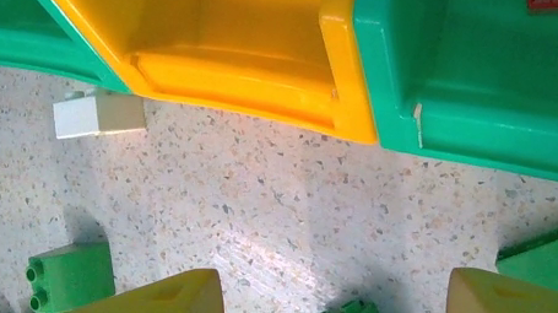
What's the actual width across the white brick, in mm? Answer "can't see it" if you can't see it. I'd estimate 22 millimetres.
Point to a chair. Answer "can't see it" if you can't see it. can't see it
